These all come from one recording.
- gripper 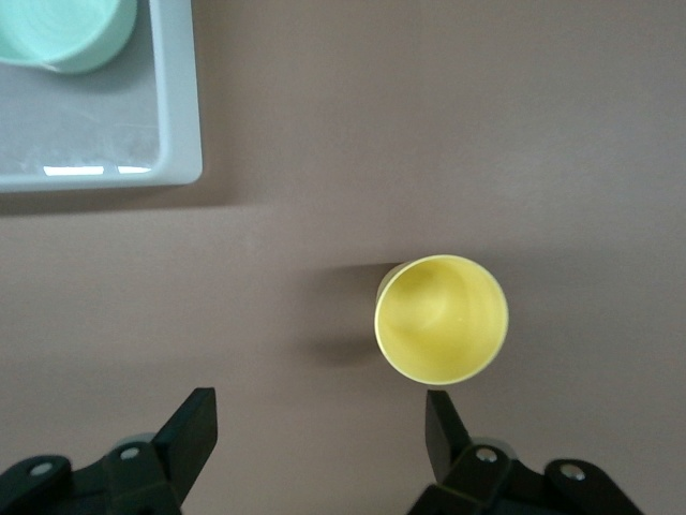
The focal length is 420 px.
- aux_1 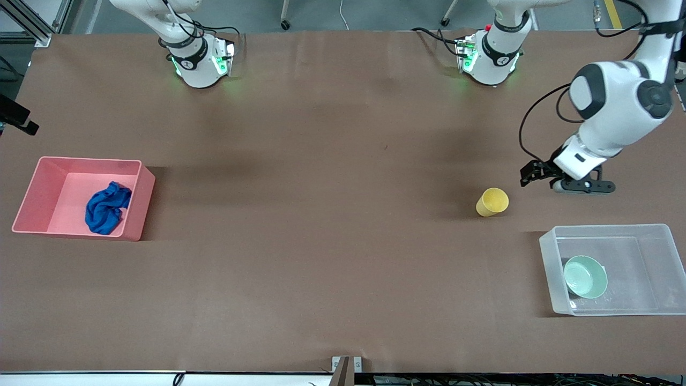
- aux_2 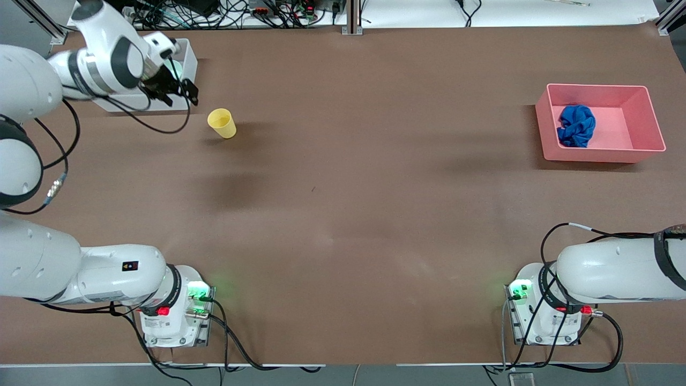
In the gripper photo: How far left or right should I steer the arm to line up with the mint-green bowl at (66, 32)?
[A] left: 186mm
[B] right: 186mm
A
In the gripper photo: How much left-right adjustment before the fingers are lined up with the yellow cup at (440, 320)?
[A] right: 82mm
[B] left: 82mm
A
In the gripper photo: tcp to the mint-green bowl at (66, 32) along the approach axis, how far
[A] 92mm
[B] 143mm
B
